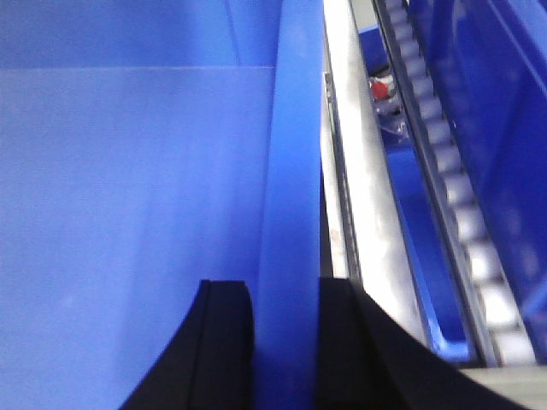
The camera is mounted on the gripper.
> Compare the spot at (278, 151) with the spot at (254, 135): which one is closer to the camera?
spot at (278, 151)
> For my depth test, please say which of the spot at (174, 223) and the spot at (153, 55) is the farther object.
spot at (153, 55)
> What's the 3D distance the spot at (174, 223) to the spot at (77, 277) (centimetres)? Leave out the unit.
7.0
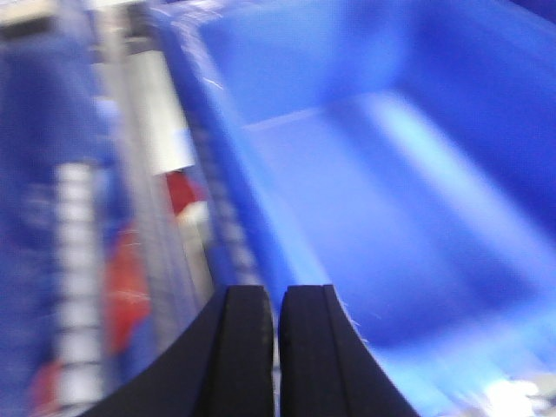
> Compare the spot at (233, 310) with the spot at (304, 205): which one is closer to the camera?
spot at (233, 310)
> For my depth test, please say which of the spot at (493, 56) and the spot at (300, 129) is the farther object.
spot at (300, 129)
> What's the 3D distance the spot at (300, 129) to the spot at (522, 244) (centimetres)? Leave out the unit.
27.9
